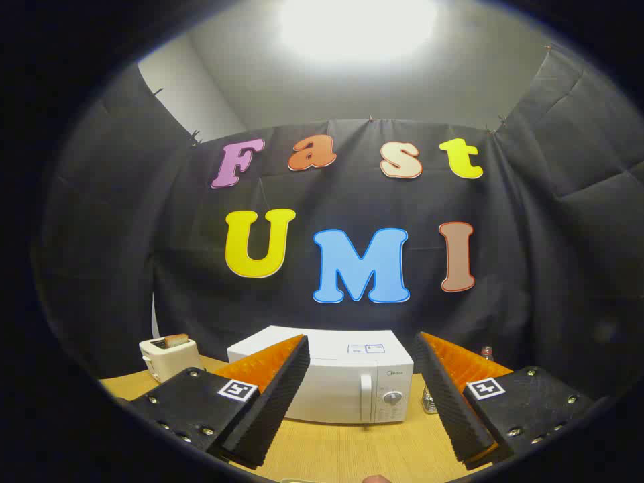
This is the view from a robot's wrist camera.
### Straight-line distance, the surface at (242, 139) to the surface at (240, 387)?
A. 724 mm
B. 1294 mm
B

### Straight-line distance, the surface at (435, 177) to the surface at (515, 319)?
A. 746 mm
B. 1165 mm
A

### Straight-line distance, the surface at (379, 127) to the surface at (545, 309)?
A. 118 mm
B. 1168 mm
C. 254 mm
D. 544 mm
B

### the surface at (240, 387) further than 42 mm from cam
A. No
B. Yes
B

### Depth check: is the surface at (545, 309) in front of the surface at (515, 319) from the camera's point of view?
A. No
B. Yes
B

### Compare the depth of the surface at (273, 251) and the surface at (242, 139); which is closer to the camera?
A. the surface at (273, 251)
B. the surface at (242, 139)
A

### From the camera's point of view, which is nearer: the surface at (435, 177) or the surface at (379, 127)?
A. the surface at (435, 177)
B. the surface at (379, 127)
A

